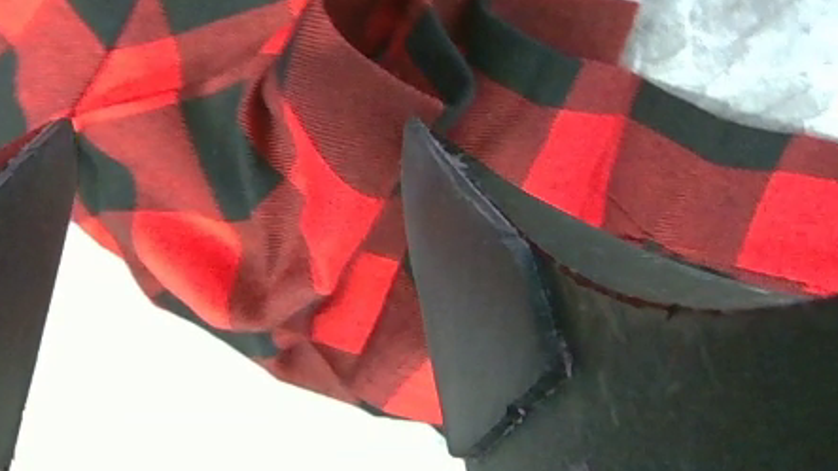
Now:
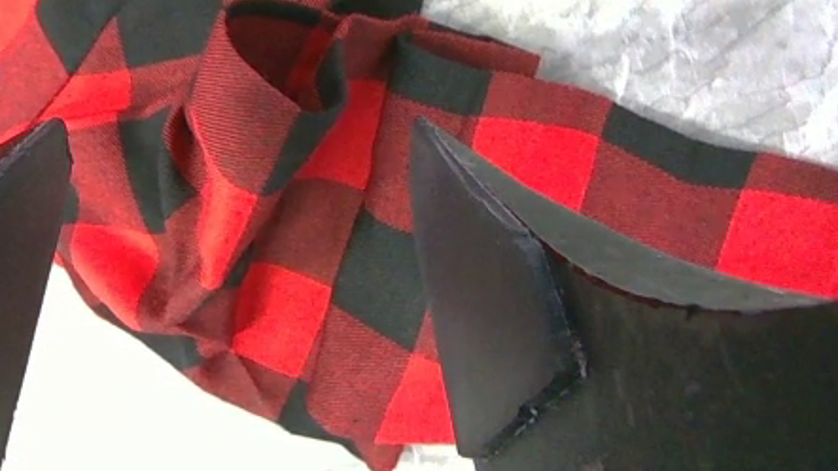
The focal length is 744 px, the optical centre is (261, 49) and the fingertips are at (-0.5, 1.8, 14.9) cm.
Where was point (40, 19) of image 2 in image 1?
out of view
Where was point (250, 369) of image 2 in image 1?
[330, 357]
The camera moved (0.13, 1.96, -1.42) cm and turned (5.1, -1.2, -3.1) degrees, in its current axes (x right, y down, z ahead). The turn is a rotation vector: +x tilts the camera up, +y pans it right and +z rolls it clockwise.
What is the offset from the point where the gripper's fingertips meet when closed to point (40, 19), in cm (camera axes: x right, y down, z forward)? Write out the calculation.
In image 1: out of view, so can't triangulate
Estimated depth ≈ 27.2 cm
Right of the camera = (x - centre x) · depth / focal length = (40 - 261) · 27.2 / 744 = -8.1 cm
Down from the camera = (y - centre y) · depth / focal length = (19 - 49) · 27.2 / 744 = -1.1 cm
From the fingertips = (right, down, depth) - fingertips = (-8.1, -1.1, 27.2) - (-0.5, 1.8, 14.9) = (-7.6, -2.9, 12.3) cm
Between the fingers? no
